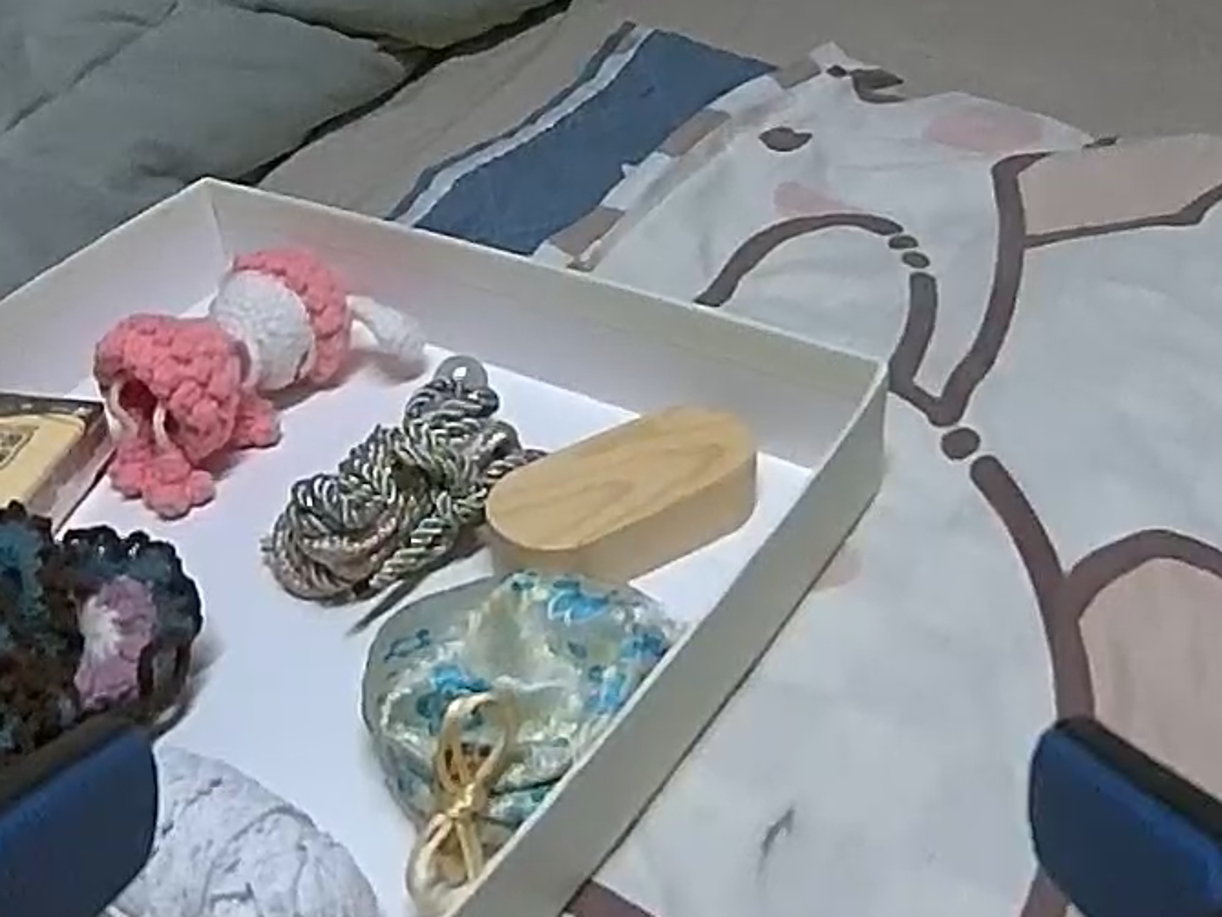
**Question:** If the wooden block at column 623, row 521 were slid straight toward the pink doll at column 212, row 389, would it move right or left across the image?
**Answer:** left

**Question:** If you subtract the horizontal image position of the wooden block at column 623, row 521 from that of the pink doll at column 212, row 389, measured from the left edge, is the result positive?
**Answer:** no

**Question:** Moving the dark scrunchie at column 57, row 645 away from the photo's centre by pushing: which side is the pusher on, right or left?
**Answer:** right

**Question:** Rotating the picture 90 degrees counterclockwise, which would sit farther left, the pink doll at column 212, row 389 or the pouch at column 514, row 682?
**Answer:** the pink doll

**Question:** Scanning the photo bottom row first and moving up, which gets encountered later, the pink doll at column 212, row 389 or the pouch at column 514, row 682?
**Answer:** the pink doll

